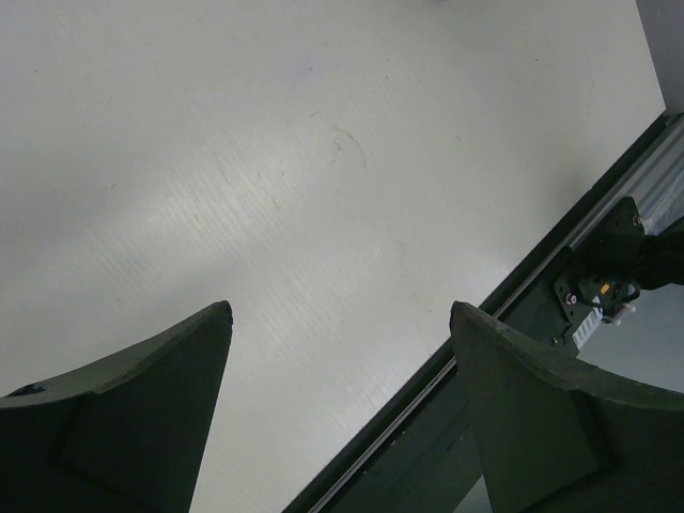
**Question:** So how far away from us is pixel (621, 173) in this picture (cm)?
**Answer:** 58.1

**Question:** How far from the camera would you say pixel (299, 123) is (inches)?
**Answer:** 14.0

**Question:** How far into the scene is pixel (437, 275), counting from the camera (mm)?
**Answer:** 436

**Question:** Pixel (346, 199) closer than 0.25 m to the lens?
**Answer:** No.

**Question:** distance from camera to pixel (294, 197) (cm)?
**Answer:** 35.7

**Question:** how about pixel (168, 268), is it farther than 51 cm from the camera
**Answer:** No.

